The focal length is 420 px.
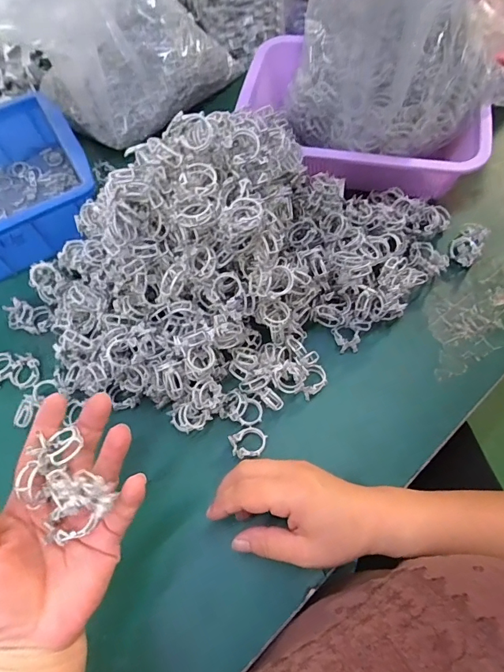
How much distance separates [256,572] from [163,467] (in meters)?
0.115

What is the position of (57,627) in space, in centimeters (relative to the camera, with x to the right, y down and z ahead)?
(-11.0, 16.6, 24.4)

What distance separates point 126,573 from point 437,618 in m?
0.237

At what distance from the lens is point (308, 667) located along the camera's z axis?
0.731 ft

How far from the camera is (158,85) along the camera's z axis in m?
0.504

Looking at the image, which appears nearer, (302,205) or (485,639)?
(485,639)

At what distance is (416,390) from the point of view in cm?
38.5

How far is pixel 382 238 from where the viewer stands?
0.409m

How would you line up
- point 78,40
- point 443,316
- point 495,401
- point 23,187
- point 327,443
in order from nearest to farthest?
point 327,443, point 443,316, point 78,40, point 23,187, point 495,401

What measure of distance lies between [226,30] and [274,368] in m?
0.488

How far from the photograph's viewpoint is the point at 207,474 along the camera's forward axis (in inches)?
14.30

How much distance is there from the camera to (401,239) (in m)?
0.422

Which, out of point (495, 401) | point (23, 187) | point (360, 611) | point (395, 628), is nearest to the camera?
point (395, 628)

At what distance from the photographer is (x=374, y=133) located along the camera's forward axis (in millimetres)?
409

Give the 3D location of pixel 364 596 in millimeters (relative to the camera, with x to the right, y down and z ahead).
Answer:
(74, 171, 267)

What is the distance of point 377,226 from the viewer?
0.416 metres

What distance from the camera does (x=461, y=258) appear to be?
0.426 m

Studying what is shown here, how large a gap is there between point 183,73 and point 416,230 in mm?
331

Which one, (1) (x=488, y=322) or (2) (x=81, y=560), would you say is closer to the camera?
(2) (x=81, y=560)

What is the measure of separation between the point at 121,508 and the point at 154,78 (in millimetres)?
468

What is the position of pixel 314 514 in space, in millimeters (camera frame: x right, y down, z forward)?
(43, 121, 280)

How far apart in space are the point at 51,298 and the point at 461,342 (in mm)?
406

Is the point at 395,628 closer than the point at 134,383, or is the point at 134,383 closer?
the point at 395,628
